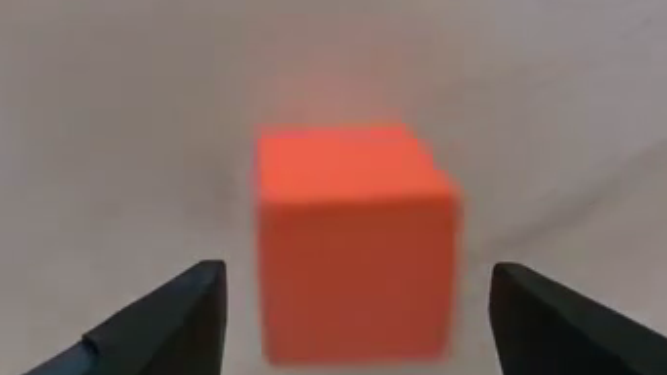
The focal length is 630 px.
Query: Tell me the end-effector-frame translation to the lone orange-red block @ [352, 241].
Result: 4 mm to the left / 16 mm up / 14 mm back
